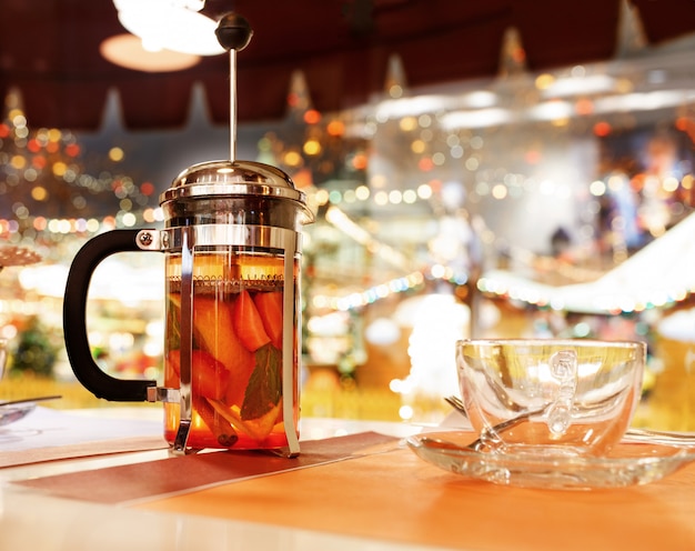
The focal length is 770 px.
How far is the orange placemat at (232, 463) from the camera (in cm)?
42.4
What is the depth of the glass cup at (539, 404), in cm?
46.4
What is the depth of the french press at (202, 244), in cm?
53.8
